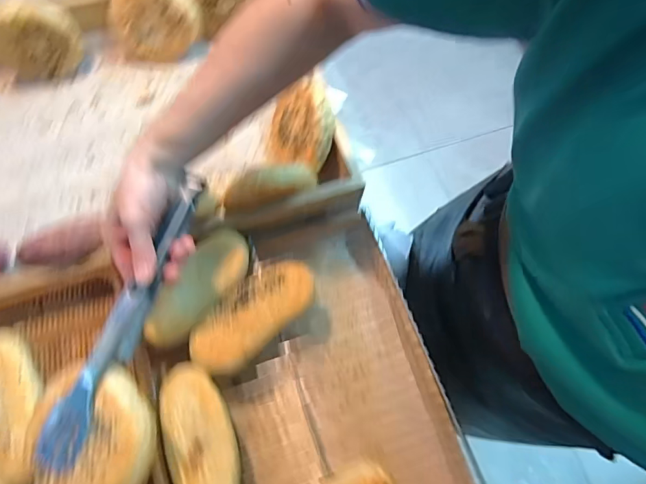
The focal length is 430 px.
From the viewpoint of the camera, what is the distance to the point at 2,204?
563mm

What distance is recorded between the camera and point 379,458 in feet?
1.587

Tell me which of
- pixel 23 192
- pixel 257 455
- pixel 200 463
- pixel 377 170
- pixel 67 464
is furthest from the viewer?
pixel 377 170

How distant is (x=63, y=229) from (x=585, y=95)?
1.570ft

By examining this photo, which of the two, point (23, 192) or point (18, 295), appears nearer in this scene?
point (18, 295)

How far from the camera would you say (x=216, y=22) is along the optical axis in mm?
638

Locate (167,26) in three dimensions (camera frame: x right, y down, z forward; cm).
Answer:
(-22.5, -31.1, 61.1)

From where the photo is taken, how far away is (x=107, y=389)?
37.0 cm

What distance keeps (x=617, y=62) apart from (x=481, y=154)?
143.8 cm

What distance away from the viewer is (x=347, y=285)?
0.533 meters

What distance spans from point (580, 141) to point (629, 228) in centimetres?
4.8

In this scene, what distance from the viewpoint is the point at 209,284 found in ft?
1.540

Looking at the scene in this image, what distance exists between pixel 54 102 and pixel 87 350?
0.382m

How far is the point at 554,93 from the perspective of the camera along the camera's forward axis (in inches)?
8.82

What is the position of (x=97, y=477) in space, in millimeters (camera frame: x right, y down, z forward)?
(-185, 193, 351)

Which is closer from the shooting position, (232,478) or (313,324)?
(232,478)

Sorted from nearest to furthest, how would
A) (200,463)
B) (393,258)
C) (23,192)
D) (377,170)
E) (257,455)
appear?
(200,463) → (257,455) → (23,192) → (393,258) → (377,170)

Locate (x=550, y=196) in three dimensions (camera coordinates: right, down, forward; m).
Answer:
(0.132, -0.027, 0.258)

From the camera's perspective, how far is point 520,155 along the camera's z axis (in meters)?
0.284

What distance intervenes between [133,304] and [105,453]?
4.89 inches

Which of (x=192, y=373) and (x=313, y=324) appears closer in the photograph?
(x=192, y=373)

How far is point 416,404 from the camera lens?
1.653 ft

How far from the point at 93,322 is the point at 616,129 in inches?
19.38
